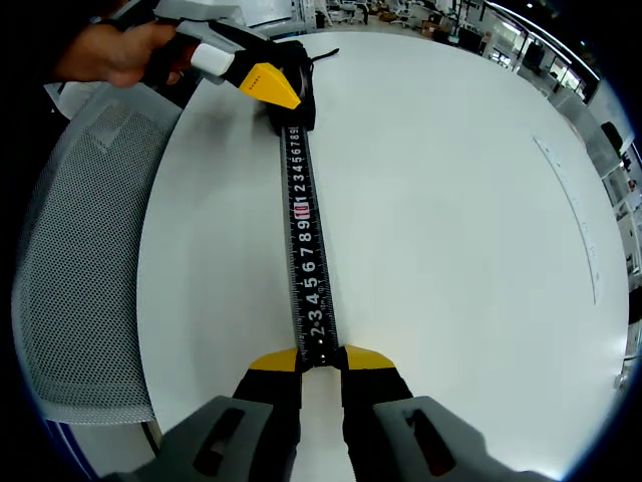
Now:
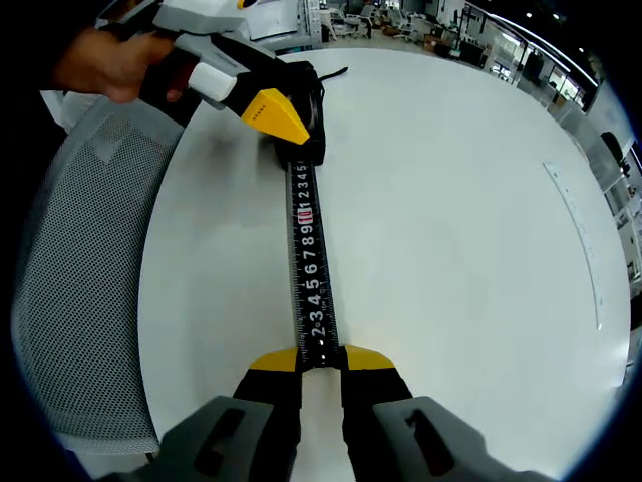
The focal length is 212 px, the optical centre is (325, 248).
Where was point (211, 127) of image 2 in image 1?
[208, 106]
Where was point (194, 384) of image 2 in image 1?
[188, 349]
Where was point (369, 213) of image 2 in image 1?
[360, 176]
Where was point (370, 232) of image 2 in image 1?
[361, 193]
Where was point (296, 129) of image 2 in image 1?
[288, 95]
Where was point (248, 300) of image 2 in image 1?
[242, 260]
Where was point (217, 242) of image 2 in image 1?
[213, 208]
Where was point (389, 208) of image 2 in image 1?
[379, 172]
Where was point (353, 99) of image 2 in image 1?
[346, 78]
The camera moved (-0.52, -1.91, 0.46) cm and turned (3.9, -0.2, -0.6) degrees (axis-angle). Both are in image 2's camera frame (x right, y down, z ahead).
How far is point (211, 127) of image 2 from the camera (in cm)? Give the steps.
Same point in image 1: (208, 106)
Lens distortion: too large to triangulate
Depth by eye ≈ 23.0 cm
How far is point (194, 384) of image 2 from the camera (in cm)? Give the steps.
Same point in image 1: (188, 349)
Lens distortion: too large to triangulate
Depth by eye ≈ 11.6 cm
